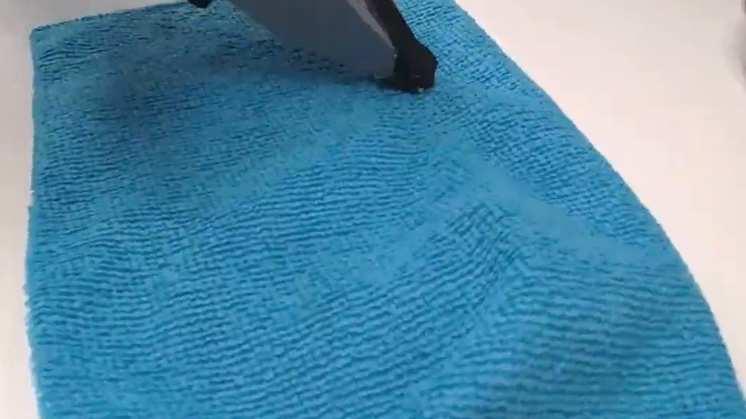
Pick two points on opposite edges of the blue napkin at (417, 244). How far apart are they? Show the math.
Actual size ≈ 14.8 cm
Edge pixels: (30, 344), (629, 190)
Size in the image = √((629 - 30)² + (344 - 190)²) = 618 px
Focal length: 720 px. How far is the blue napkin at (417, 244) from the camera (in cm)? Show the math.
Depth = focal length × actual size / size in the image = 720 × 14.8 / 618 = 17.2 cm
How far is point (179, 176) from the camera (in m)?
0.185
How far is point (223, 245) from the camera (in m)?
0.166
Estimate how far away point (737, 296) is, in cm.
18.1
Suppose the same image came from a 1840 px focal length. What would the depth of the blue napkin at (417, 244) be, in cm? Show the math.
Depth = focal length × actual size / size in the image = 1840 × 14.8 / 618 = 44.1 cm
